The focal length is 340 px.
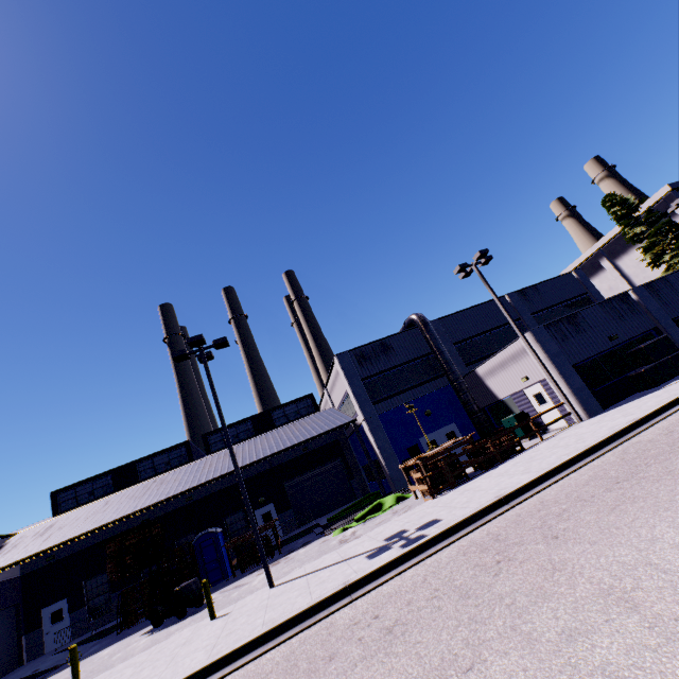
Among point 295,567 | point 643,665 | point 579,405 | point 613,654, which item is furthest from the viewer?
point 579,405

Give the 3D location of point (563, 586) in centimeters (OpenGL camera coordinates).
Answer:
(327, -360, -495)

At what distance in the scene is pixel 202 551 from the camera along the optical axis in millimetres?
20141

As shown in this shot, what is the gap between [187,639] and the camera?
1043 centimetres

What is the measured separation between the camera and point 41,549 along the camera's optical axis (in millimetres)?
19016

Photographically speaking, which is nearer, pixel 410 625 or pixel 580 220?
pixel 410 625

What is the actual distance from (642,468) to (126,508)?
999 inches

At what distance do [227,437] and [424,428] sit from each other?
14.3m

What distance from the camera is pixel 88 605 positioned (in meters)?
22.8

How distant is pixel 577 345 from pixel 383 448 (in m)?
12.6

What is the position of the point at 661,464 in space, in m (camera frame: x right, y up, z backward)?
(7.31, -2.83, -7.70)

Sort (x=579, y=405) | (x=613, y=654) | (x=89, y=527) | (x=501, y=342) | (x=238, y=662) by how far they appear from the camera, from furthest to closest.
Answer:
(x=501, y=342)
(x=89, y=527)
(x=579, y=405)
(x=238, y=662)
(x=613, y=654)

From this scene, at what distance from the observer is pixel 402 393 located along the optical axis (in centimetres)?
2423

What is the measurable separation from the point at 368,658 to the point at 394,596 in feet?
6.66

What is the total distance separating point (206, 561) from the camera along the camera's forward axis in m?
19.9

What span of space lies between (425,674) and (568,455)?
29.9 feet

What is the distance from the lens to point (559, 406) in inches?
704

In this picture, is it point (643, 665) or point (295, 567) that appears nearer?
point (643, 665)

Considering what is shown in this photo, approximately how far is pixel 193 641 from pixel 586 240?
67.6 metres

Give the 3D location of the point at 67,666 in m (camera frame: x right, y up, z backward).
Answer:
(-12.85, -15.46, -16.03)

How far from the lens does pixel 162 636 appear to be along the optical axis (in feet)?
43.2

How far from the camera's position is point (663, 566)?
441cm
